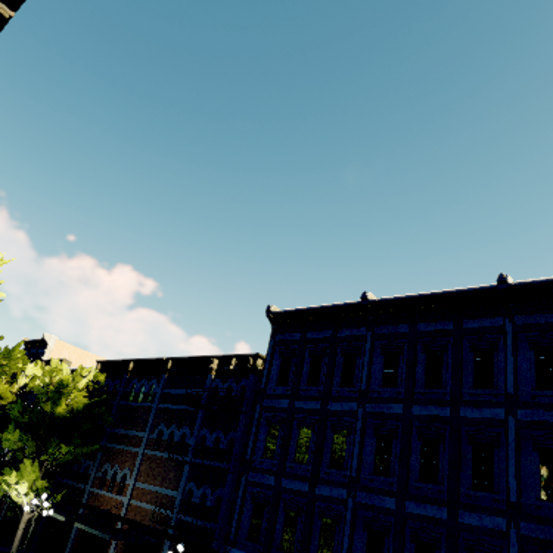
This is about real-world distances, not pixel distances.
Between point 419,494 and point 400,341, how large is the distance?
17.4 feet

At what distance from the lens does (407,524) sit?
48.8 ft

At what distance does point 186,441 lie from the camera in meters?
23.8

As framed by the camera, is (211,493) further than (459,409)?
Yes

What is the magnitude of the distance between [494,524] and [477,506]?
1.90ft

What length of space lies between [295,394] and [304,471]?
2982mm

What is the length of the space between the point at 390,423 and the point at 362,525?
3.39 meters

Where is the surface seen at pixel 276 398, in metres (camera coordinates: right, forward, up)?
(-0.06, 20.12, -5.22)

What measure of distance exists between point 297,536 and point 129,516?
11.4 metres

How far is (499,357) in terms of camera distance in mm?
15497

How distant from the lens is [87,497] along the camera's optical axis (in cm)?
2665

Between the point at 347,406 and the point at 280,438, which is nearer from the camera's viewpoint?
the point at 347,406

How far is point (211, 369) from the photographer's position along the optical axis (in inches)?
970

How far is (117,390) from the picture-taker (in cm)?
2988

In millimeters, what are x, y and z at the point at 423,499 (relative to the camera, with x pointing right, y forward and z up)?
(4468, 14739, -6831)

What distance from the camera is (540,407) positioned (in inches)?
551

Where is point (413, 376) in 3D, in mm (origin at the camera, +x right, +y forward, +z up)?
(4737, 16781, -3515)

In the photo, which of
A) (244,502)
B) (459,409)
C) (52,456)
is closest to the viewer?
(459,409)

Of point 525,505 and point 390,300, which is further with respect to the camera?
point 390,300

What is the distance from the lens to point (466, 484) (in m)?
14.4

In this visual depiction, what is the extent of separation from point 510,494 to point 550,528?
3.71 ft

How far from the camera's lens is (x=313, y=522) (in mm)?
16747

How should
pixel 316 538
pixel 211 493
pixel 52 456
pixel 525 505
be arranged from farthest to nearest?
pixel 52 456 → pixel 211 493 → pixel 316 538 → pixel 525 505
